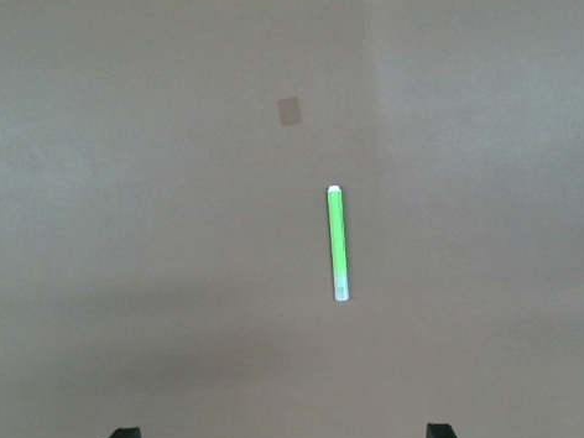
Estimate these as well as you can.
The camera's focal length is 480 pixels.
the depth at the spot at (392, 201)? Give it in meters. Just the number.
0.55
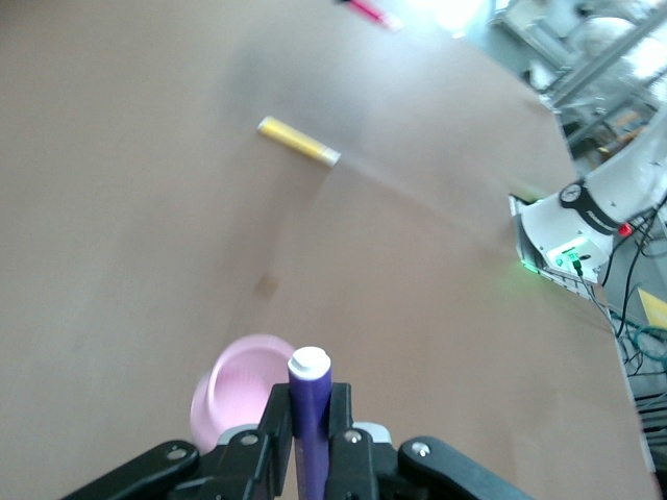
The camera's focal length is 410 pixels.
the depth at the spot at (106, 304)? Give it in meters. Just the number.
0.40
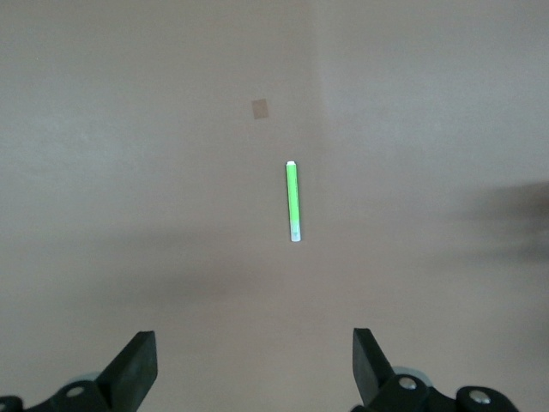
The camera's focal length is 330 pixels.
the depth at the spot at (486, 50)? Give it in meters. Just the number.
0.52
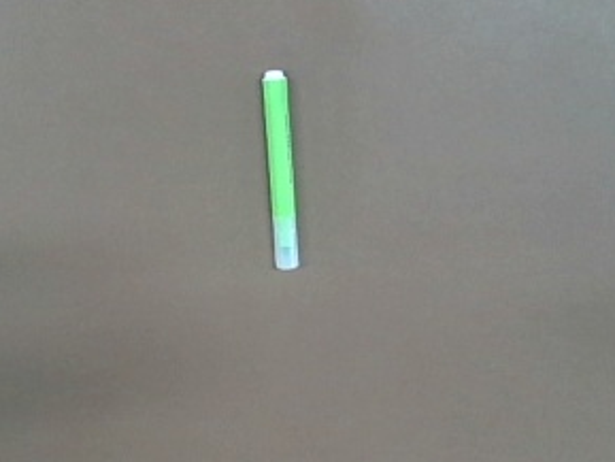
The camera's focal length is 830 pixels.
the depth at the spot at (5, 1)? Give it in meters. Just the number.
0.53
